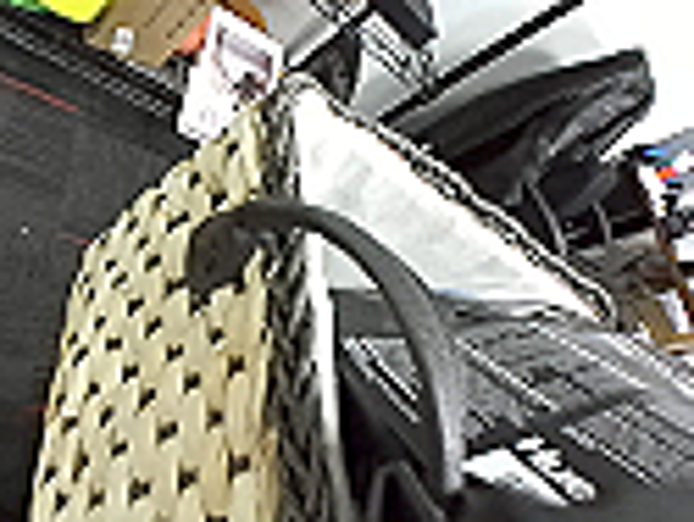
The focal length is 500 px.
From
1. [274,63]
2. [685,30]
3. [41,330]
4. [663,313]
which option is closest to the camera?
[41,330]

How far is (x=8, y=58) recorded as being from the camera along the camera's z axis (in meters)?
0.926

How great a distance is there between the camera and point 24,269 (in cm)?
84.4

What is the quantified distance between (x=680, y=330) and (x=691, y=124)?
3.185ft

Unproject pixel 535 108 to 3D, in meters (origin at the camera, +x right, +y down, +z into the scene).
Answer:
(0.410, -0.332, 1.108)

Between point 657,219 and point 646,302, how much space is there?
663 mm

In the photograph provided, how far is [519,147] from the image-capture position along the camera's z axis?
115.4 cm

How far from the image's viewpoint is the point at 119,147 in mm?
1064

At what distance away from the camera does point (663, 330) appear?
226.9 centimetres

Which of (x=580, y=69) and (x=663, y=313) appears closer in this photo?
(x=580, y=69)

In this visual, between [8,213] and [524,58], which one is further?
[524,58]

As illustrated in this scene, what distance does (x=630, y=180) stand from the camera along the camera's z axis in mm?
2007

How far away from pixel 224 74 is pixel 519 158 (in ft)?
2.190

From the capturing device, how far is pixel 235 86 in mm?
1003

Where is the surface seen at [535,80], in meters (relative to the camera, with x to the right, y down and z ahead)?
(0.411, -0.394, 1.114)

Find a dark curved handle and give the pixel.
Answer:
[408, 297]

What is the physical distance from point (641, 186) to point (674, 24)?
2.082 ft

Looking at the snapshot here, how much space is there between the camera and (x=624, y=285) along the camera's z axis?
2.340 meters
